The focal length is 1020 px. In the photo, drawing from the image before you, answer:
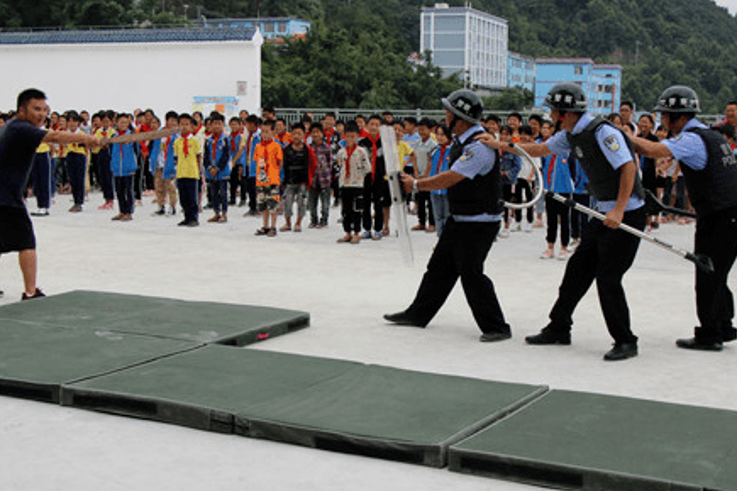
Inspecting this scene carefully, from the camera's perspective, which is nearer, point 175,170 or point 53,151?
point 175,170

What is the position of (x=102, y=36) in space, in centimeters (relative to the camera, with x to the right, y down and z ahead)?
(-822, -646, 3175)

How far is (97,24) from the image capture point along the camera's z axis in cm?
6287

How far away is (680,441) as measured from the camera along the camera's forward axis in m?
4.87

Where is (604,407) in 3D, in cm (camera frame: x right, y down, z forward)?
(127, 87, 544)

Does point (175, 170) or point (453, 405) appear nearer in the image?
point (453, 405)

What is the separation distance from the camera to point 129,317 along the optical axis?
7.74 meters

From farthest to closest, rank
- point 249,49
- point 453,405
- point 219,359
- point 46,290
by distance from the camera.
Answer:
point 249,49
point 46,290
point 219,359
point 453,405

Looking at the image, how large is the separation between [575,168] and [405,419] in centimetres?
909

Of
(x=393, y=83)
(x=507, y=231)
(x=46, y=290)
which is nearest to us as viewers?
(x=46, y=290)

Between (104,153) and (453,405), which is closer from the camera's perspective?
(453,405)

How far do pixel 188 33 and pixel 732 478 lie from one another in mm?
27981

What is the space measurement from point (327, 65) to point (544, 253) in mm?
40444

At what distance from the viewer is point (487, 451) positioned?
4.65 meters

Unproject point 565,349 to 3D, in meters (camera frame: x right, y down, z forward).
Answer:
(1.44, 0.76, 7.41)

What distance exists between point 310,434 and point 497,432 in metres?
0.91

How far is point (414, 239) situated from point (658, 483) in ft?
35.6

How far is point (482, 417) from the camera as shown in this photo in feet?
17.1

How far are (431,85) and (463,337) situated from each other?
2070 inches

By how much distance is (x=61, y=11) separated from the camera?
62889mm

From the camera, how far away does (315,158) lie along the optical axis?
51.5ft

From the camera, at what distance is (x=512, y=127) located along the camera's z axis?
1628 centimetres

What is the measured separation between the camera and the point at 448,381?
596cm
